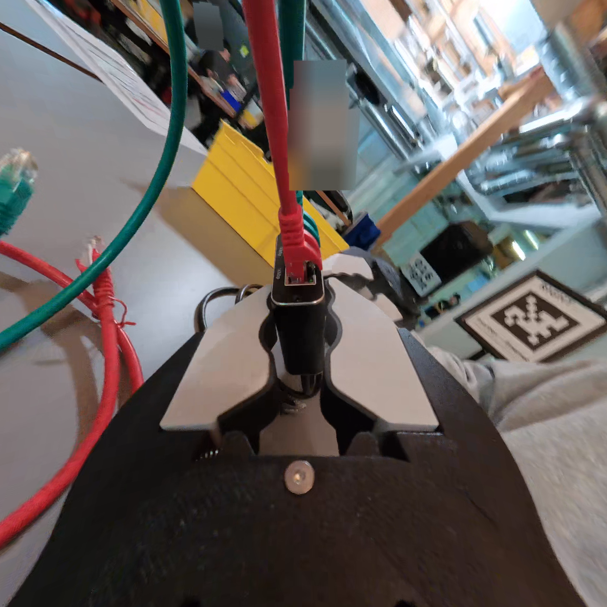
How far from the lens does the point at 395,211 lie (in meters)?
2.723

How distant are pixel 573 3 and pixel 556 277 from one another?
2.087 m

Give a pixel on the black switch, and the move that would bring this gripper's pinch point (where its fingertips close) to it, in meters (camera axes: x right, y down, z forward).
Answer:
[297, 315], offset (-0.001, 0.014, -0.039)

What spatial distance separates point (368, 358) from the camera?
82mm

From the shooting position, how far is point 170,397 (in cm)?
6.9

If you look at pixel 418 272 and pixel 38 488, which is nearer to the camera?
pixel 38 488

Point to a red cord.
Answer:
(274, 131)

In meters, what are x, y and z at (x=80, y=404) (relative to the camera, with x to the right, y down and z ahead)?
(-0.100, 0.045, 0.114)

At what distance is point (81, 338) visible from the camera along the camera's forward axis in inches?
5.22

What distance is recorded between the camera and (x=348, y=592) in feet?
0.123

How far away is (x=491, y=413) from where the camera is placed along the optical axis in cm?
35.7

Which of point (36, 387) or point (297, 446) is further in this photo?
point (297, 446)

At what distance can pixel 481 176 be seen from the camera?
11.398ft

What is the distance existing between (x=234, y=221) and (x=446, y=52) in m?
5.195

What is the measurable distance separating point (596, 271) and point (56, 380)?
386.0 cm

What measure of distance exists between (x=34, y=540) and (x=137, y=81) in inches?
31.65

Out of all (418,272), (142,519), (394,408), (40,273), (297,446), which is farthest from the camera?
(418,272)

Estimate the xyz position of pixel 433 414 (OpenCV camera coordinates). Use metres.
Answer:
(0.033, 0.029, 0.065)

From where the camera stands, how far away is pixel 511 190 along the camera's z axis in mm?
3225
